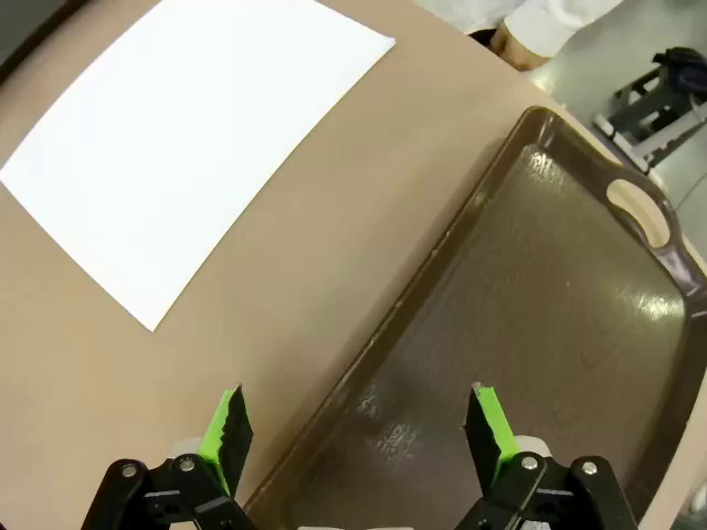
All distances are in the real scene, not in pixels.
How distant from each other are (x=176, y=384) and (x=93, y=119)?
217 mm

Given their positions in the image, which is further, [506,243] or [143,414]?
[506,243]

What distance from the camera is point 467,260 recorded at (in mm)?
266

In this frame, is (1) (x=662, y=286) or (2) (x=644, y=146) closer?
(1) (x=662, y=286)

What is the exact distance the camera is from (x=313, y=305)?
0.828ft

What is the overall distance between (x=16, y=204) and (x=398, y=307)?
306 millimetres

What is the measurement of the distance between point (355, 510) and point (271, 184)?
8.80 inches

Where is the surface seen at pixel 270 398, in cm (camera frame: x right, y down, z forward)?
(-5.3, 7.7, 23.8)

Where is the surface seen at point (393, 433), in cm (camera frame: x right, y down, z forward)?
(2.5, 10.1, 23.8)

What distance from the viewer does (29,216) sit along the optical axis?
233 mm

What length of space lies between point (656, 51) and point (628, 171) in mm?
2688

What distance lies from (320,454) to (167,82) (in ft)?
0.97

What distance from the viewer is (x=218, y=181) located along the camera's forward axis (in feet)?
0.85

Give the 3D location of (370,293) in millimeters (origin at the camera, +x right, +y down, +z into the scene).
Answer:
(10, 12, 259)

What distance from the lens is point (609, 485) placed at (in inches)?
2.83

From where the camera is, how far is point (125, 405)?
0.22 m

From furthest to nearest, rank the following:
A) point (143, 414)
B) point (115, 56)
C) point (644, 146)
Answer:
point (644, 146) → point (115, 56) → point (143, 414)

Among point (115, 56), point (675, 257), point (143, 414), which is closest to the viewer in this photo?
point (143, 414)

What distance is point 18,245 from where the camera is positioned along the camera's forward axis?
22.7 centimetres

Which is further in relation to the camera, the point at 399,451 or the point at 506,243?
the point at 506,243

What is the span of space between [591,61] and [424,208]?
6.748 feet

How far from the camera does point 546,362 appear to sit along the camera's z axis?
0.855ft

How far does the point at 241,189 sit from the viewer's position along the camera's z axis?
0.26 m
